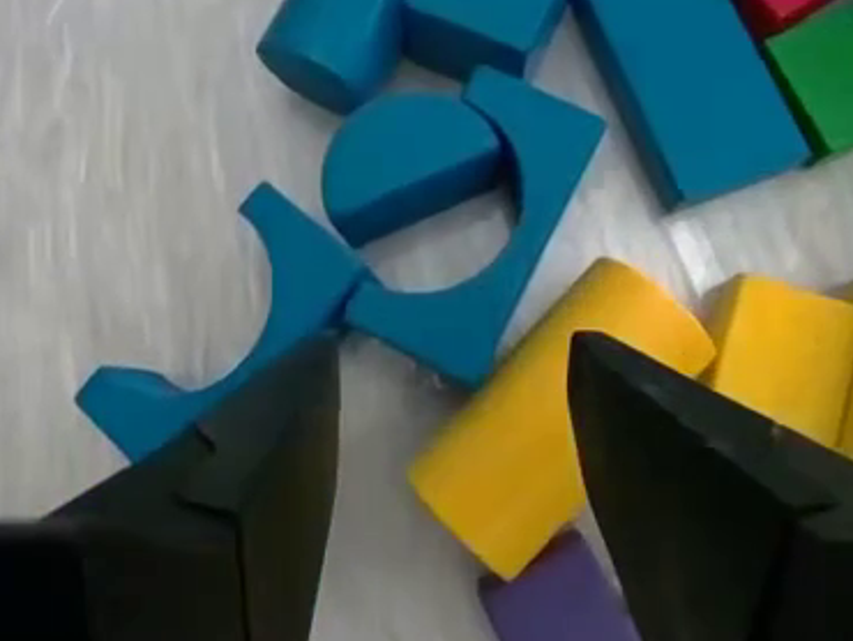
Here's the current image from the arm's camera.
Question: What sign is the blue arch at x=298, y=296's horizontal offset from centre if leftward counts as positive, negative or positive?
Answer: positive

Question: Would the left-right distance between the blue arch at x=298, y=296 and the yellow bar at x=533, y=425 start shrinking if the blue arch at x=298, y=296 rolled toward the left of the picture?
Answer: no

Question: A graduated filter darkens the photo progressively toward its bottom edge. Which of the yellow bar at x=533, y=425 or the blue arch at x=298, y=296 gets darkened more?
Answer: the yellow bar

